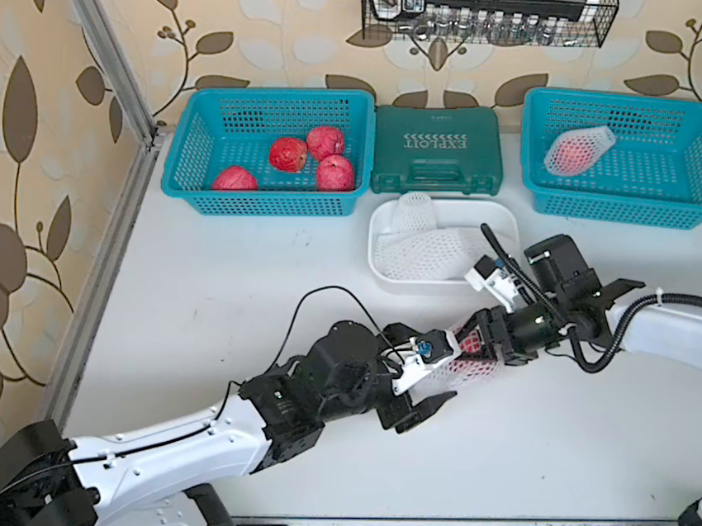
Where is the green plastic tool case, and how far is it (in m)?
(416, 149), 1.140 m
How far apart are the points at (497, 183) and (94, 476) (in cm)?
80.4
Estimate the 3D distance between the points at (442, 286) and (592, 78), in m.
0.533
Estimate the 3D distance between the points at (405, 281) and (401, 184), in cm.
21.5
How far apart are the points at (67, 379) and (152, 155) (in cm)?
45.5
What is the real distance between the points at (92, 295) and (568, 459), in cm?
82.0
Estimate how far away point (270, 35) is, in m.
1.097
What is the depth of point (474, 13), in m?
0.890
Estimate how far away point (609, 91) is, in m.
1.198
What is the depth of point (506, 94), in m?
1.192
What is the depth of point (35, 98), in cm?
92.0
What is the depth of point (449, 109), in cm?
122.0
